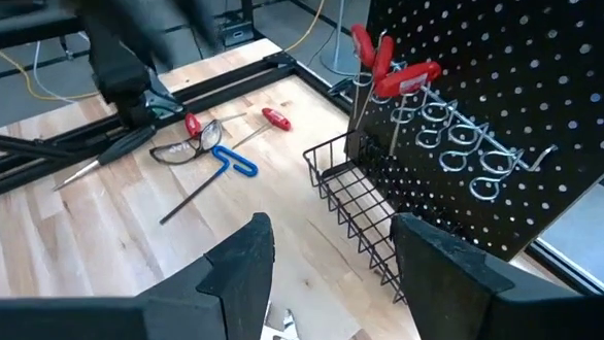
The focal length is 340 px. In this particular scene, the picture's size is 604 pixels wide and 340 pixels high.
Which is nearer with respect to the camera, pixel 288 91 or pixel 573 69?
pixel 573 69

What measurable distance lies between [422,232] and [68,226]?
59.4cm

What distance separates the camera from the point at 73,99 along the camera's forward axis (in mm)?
1856

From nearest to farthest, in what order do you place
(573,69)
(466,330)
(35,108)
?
(466,330) → (573,69) → (35,108)

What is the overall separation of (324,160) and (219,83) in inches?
13.25

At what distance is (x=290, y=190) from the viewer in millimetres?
576

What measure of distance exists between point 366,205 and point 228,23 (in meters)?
2.41

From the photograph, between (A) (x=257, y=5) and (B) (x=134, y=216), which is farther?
(A) (x=257, y=5)

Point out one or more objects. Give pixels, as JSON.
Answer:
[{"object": "basket", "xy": [354, 205]}]

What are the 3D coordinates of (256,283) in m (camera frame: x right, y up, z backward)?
(-0.011, -0.028, -0.080)

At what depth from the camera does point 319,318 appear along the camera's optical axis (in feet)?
1.42

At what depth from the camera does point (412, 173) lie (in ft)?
1.48

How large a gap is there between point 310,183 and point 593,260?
1507 mm

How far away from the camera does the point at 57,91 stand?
191.6 centimetres

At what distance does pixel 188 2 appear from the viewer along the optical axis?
9.18 inches

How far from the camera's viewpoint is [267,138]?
0.66m

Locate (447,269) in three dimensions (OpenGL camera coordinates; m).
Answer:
(0.031, -0.021, -0.071)

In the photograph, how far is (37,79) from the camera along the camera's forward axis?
6.456 ft
